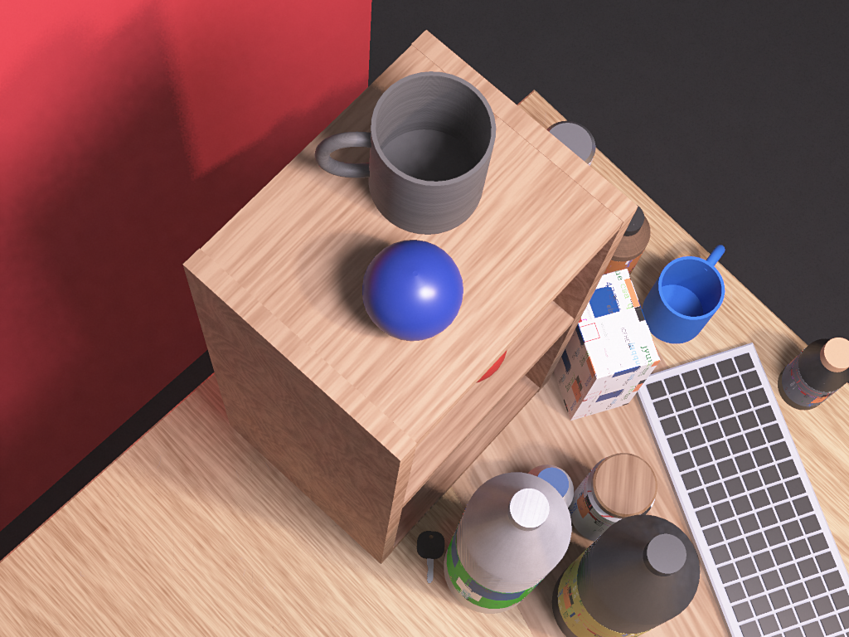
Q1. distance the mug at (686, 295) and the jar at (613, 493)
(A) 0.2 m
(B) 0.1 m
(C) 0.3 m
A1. C

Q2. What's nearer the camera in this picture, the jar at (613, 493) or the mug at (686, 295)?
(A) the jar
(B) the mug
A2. A

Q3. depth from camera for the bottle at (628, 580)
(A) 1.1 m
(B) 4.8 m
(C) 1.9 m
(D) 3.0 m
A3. A

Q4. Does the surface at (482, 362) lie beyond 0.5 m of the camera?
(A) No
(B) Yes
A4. B

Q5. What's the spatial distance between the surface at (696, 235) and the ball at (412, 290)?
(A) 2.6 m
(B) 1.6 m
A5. B

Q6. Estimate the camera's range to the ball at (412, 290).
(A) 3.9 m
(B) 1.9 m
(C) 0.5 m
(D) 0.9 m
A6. D

